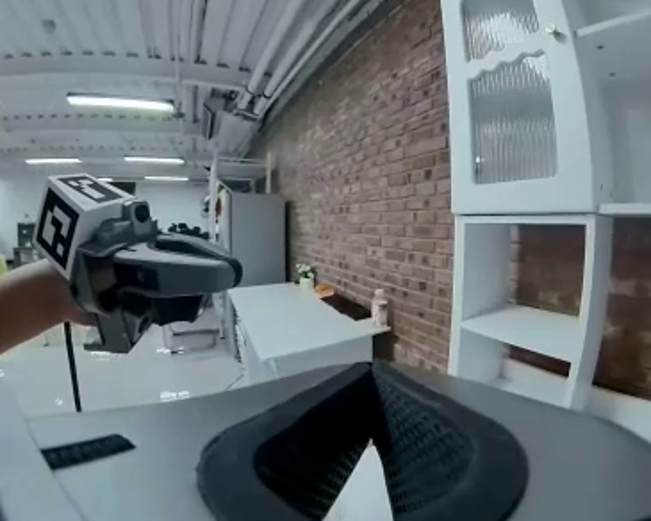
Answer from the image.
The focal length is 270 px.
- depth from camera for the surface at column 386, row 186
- roughly 49.3 inches
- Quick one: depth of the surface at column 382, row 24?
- roughly 44.9 inches
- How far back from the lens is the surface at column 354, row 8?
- roughly 46.0 inches
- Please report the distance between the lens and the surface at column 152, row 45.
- roughly 76.9 inches
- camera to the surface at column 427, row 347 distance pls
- roughly 43.1 inches
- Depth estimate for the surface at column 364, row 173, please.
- roughly 55.4 inches
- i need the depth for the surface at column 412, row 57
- roughly 38.7 inches
